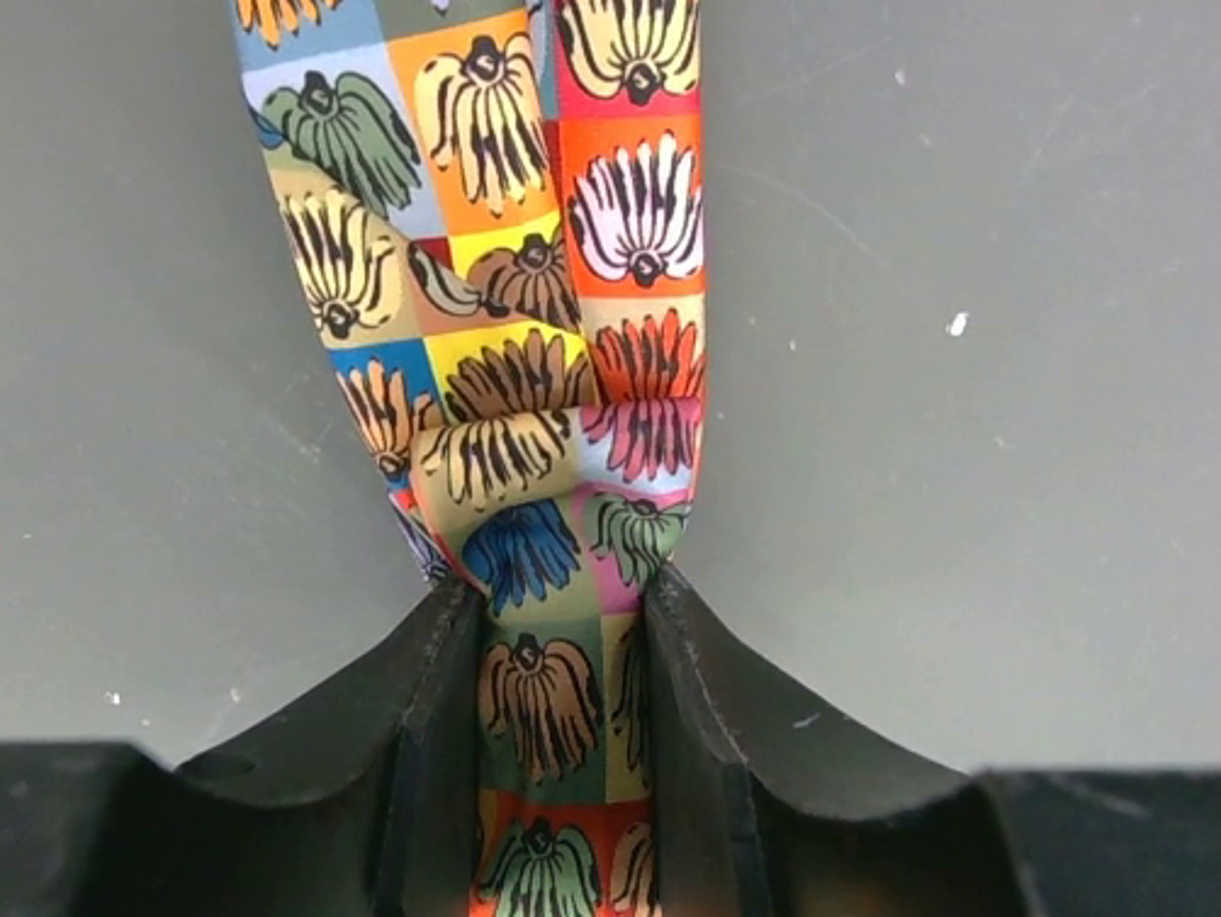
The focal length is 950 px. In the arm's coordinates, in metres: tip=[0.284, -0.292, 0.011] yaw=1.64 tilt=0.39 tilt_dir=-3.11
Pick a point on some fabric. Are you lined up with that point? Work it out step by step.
Fabric: at (465, 47)
Where the gripper would land: (563, 583)
Error right in the picture: about -0.009 m
Error up in the picture: about 0.078 m
Picture right, in the arm's axes = (cos(yaw), sin(yaw)) = (cos(1.64), sin(1.64)) = (-0.069, 0.998)
Picture up, in the arm's axes = (-sin(yaw), cos(yaw)) = (-0.998, -0.069)
Move = error right * picture right + error up * picture up = -0.009 * (-0.069, 0.998) + 0.078 * (-0.998, -0.069) = (-0.077, -0.014) m
New position = tip + move = (0.284, -0.292) + (-0.077, -0.014) = (0.207, -0.306) m
Distance to move = sqrt((-0.077)^2 + (-0.014)^2) = 0.078 m
Lined up (within 0.02 m)? 0.078 >= 0.02, so no
